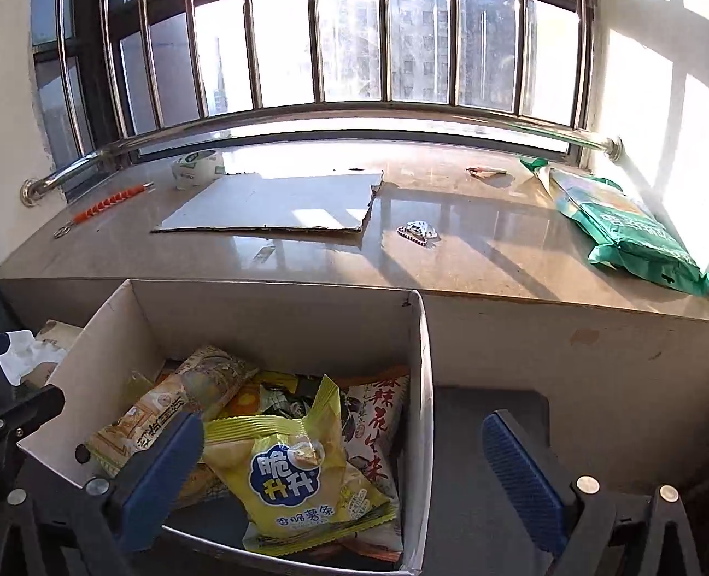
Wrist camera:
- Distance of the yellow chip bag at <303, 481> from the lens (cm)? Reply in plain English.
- Somewhere near 15.6 centimeters.
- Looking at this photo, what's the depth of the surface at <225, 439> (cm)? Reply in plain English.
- Around 17.3 centimeters.
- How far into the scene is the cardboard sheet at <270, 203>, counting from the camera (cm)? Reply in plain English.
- About 40.5 centimeters.
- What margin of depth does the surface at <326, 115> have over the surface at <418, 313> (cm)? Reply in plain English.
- 33.7 centimeters, approximately.
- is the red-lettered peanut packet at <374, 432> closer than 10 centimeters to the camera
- No
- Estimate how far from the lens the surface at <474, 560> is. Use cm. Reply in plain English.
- 18.4 centimeters, roughly.
